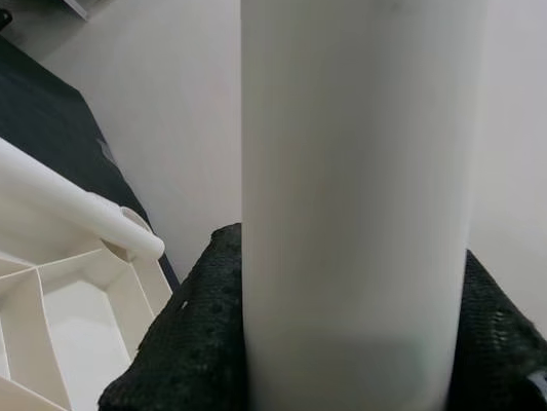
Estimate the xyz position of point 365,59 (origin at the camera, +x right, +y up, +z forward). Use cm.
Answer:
(1.2, 1.9, 5.4)

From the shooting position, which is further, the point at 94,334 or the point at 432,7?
the point at 94,334

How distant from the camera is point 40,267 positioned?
0.271 m

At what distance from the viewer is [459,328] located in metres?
0.062

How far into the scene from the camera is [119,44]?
0.758 m

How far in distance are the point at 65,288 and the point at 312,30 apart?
0.315 m

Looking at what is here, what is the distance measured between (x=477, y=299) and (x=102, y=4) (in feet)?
2.933

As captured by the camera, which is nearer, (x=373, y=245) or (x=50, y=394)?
(x=373, y=245)

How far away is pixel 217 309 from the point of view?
64 mm

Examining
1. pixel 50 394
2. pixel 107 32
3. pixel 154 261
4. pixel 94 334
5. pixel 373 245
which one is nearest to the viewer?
pixel 373 245

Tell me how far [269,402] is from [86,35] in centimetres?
87.0

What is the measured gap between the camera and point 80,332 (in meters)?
0.293

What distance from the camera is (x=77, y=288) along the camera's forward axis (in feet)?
1.073

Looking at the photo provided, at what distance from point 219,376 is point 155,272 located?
364 mm

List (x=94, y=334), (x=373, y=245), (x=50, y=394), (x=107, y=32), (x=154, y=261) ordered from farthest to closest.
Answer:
(x=107, y=32) > (x=154, y=261) > (x=94, y=334) > (x=50, y=394) > (x=373, y=245)

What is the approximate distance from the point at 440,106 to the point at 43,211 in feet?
1.026

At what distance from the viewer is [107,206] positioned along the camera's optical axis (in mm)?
359

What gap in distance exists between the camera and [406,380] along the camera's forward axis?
2.22 inches

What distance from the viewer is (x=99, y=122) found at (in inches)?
28.70

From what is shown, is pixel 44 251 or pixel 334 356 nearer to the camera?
pixel 334 356

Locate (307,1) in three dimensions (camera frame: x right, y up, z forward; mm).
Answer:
(5, 28, 56)

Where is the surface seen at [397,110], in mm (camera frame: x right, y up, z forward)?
(16, 13, 54)

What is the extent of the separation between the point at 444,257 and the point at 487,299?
1.4 cm
